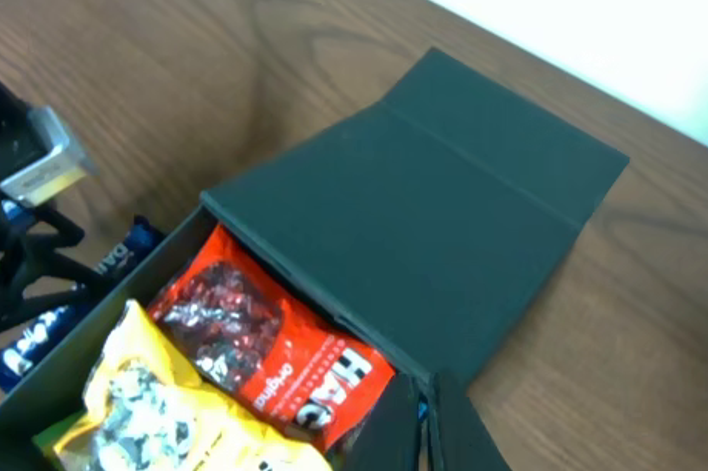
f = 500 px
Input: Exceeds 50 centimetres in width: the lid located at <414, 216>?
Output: no
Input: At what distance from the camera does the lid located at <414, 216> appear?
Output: 35 centimetres
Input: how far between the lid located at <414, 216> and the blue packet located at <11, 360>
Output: 29 centimetres
